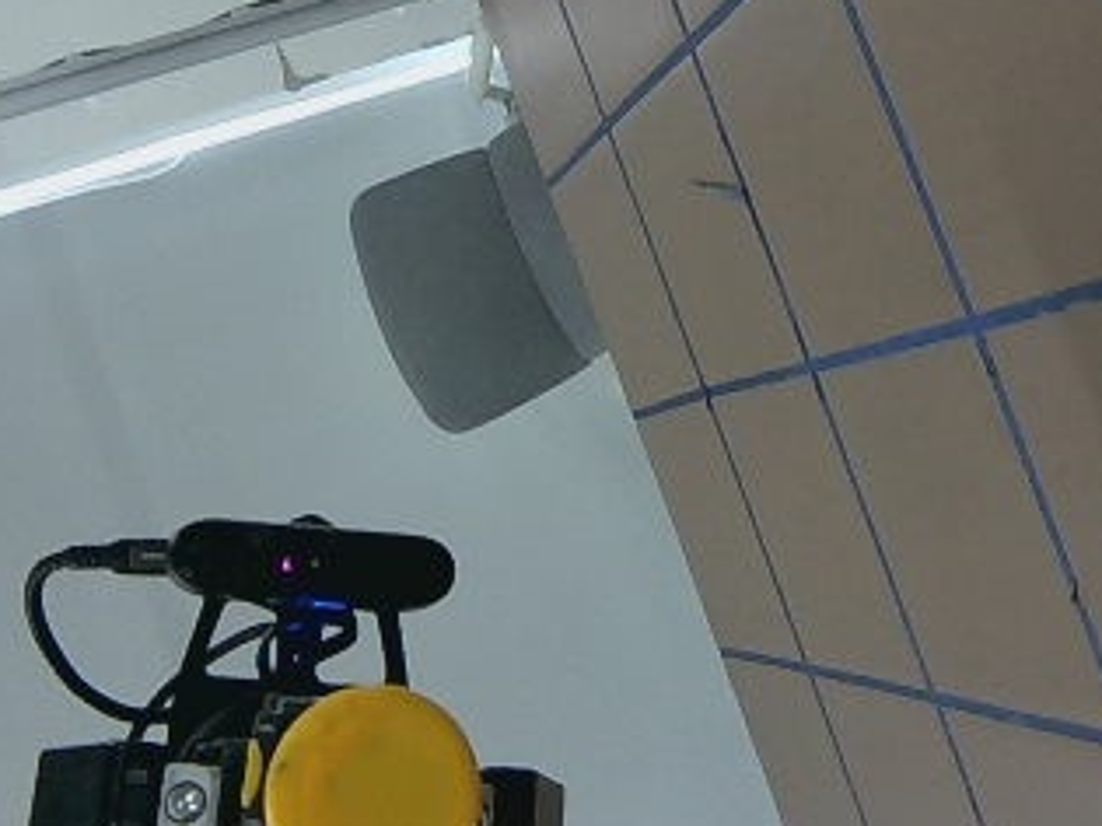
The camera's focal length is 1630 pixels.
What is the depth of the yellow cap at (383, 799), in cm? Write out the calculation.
Physical size ≈ 3.9 cm
Endpoints: (264, 799), (481, 799)
Size in pixels = 481 - 264 = 217 px
Depth = focal length · physical size / size in pixels = 1630 · 3.9 / 217 = 29.3 cm
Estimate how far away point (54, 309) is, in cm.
253.5
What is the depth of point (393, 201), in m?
2.41
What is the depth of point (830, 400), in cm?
110.1
